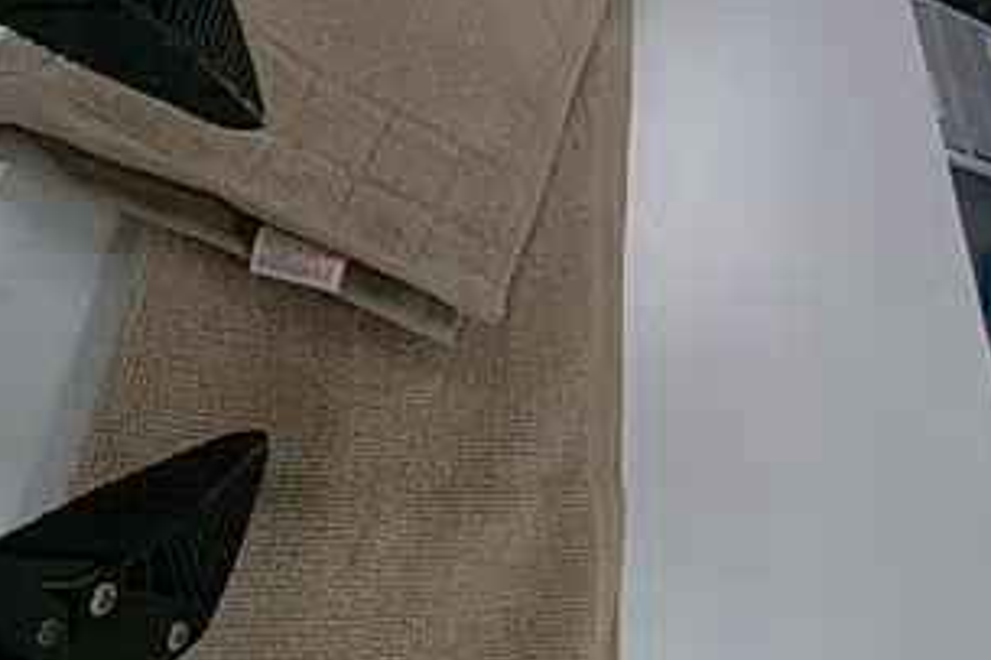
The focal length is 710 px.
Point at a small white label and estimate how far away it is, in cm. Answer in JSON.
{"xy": [297, 261], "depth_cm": 21.7}
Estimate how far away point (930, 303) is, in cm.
36.1
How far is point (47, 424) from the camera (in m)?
0.188
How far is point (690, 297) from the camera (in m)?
0.298
